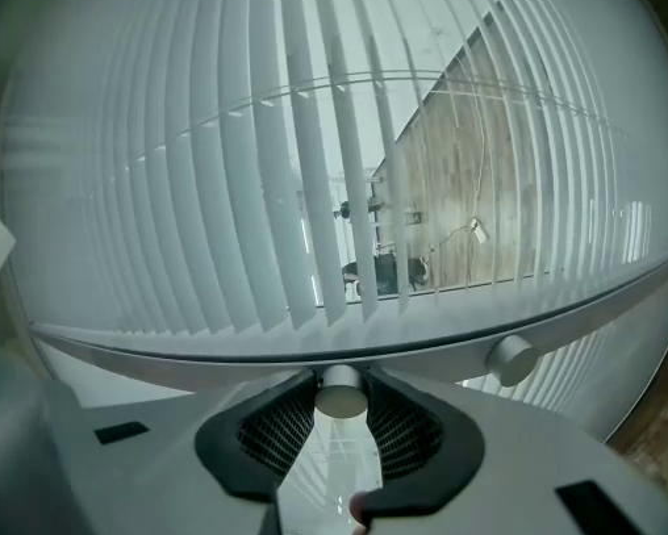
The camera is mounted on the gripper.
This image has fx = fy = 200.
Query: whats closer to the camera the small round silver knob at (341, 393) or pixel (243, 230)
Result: the small round silver knob at (341, 393)
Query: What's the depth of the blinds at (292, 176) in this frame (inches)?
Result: ~4.5 inches
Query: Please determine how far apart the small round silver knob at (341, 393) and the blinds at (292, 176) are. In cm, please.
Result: ~12.8 centimetres
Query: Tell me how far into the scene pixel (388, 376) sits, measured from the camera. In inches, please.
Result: ~3.6 inches
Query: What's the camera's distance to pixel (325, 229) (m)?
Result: ~0.116 metres
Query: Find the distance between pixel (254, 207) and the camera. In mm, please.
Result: ~118 millimetres
